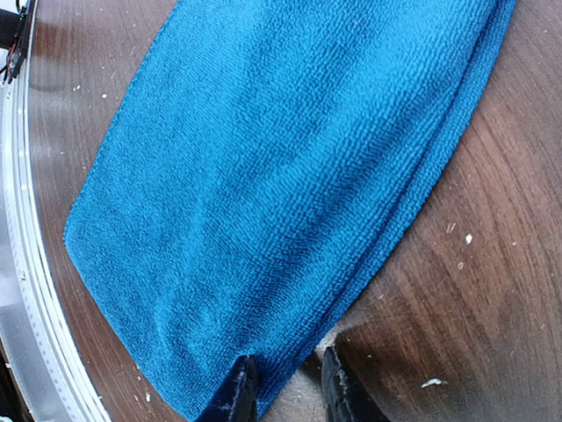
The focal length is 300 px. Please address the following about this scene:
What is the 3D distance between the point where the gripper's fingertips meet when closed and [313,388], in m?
0.016

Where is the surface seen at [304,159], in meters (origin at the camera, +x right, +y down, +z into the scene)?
(0.005, -0.014, 0.081)

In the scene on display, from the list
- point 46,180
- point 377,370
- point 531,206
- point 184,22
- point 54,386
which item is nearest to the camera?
point 531,206

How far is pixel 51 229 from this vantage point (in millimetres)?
195

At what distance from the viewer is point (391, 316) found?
0.281 feet

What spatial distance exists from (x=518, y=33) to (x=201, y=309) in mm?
144

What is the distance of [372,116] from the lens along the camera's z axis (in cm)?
7.2

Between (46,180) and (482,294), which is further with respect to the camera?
(46,180)

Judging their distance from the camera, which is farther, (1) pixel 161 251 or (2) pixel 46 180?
(2) pixel 46 180

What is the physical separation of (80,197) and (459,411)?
0.650 ft

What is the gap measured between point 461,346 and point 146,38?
20.2 cm

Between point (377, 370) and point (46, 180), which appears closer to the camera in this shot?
point (377, 370)

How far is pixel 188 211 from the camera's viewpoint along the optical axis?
0.106 meters

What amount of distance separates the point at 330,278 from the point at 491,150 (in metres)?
0.061

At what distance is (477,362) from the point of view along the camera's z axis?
7.2 cm

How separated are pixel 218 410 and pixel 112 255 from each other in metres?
0.099

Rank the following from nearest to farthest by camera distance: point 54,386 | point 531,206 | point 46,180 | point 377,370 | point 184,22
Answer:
point 531,206 → point 377,370 → point 184,22 → point 46,180 → point 54,386

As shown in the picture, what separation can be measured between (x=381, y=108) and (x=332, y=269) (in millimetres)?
46

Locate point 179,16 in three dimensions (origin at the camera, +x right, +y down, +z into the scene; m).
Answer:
(-0.048, -0.088, 0.111)

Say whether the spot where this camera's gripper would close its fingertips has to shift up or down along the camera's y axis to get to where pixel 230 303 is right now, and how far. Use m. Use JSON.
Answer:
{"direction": "up", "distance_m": 0.024}

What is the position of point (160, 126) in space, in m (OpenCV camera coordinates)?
(-0.053, -0.035, 0.115)

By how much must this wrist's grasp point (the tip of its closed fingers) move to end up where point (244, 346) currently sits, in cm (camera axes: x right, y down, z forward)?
(-1.6, -0.6, 0.4)

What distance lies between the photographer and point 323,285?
8.5 cm

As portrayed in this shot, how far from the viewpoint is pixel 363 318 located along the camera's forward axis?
0.090 meters

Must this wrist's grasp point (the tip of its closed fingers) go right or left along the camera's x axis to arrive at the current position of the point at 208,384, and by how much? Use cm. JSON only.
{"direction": "left", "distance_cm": 3.2}

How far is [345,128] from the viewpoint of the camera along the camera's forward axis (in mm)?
75

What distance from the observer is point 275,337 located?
0.297ft
